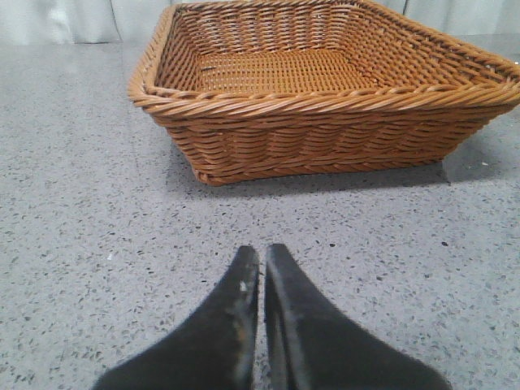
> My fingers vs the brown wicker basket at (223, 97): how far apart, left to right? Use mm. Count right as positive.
-17
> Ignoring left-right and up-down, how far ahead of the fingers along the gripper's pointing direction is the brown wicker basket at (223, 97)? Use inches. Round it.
4
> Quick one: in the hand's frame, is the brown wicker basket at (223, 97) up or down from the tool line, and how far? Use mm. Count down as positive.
-38
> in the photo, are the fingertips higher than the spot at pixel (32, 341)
yes
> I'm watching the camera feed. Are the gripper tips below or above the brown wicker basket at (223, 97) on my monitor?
below
